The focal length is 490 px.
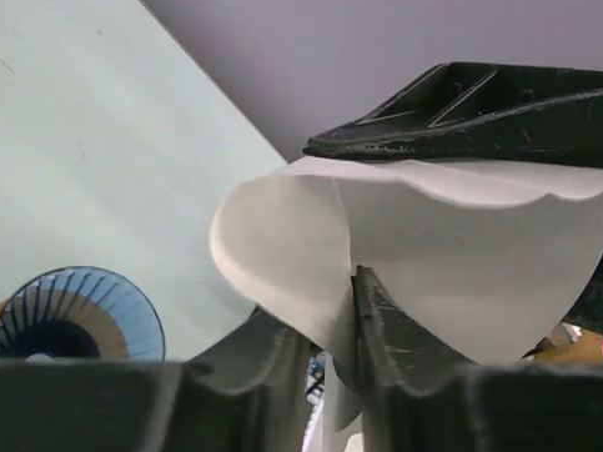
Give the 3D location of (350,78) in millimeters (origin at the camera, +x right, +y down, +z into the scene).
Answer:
(75, -227, 741)

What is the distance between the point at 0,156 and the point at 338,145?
1.521ft

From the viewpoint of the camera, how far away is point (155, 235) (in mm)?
580

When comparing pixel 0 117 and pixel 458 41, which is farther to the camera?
pixel 458 41

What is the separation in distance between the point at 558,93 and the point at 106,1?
66.1 centimetres

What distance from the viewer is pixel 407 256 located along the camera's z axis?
150 mm

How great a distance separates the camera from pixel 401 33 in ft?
2.211

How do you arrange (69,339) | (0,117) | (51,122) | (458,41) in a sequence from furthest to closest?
(458,41) → (51,122) → (0,117) → (69,339)

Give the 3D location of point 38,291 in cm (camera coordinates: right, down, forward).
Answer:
(-15.0, 3.7, 29.0)

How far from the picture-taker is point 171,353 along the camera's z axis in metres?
0.536

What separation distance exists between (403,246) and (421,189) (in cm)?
2.1

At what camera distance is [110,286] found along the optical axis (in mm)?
320

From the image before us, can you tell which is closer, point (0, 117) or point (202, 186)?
point (0, 117)

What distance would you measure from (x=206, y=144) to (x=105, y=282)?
0.405 meters

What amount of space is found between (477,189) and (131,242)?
1.582 feet

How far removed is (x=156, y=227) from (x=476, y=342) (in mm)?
487

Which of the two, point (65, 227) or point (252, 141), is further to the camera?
point (252, 141)

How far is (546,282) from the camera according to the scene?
153 mm

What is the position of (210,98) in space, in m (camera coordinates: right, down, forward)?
(-0.135, -0.190, 0.734)

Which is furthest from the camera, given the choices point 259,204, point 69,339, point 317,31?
point 317,31

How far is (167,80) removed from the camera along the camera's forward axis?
27.17 inches

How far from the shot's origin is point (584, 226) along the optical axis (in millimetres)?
144

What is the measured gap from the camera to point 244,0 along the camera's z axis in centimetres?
72.3
